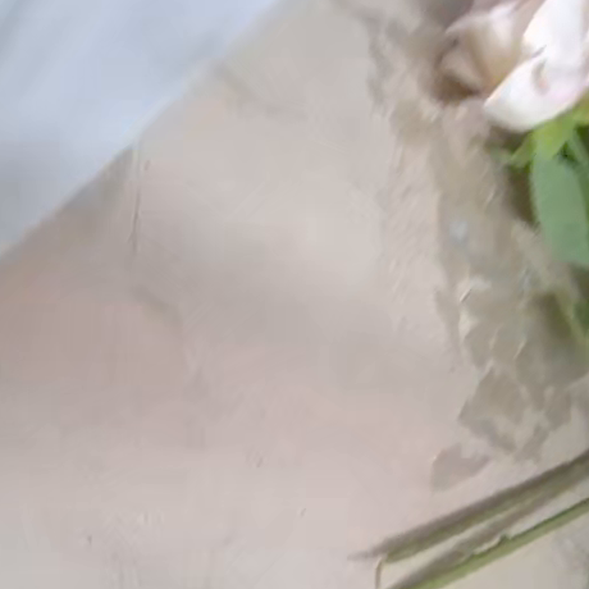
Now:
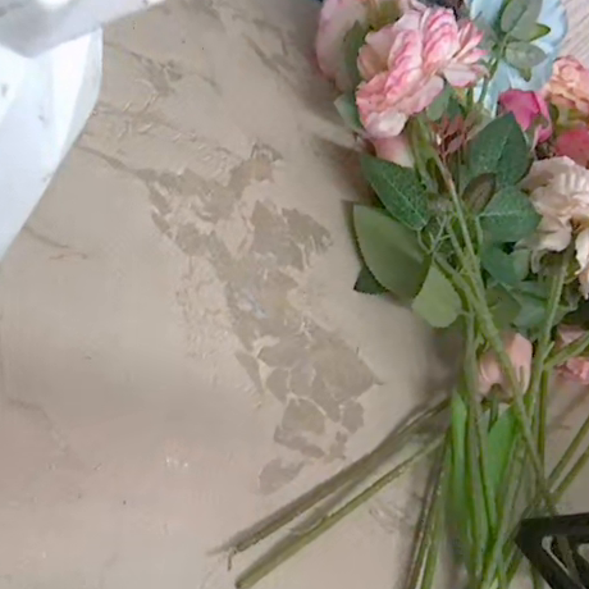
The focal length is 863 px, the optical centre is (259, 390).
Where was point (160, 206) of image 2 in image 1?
[380, 68]
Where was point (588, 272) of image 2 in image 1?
out of view
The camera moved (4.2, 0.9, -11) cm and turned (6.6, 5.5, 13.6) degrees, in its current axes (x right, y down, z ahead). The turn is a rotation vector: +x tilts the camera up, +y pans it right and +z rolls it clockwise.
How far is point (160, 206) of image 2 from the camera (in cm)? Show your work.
In image 1: (380, 68)
Lens distortion: small, but non-square pixels can throw off triangulation
Depth by eye ~ 45.0 cm
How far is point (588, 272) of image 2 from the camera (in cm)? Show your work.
In image 1: out of view, so can't triangulate
Depth by eye ~ 55.0 cm
